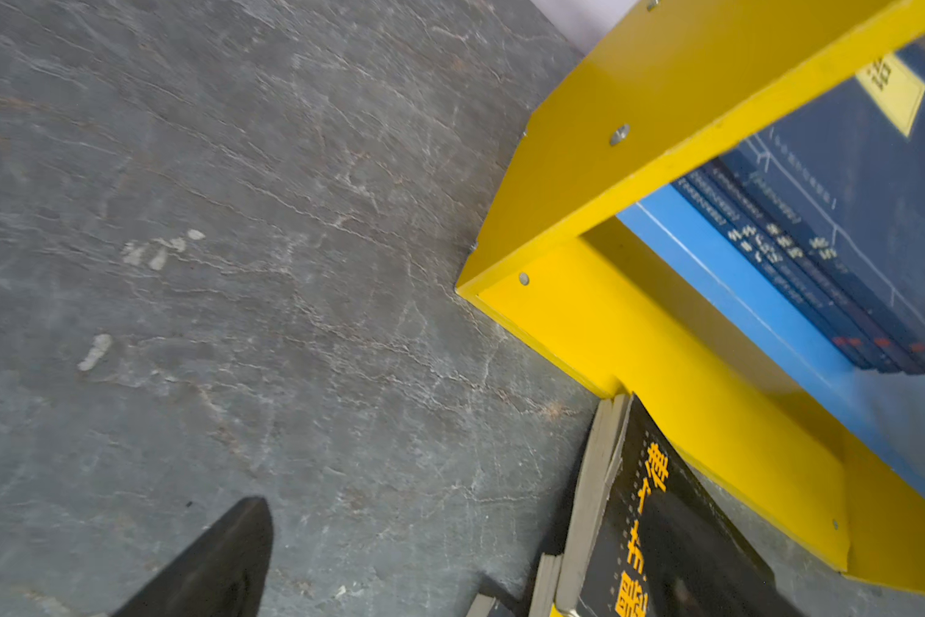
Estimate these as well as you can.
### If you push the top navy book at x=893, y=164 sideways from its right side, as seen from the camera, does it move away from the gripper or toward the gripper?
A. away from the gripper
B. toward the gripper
B

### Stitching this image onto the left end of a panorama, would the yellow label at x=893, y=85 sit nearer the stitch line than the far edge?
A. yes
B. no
A

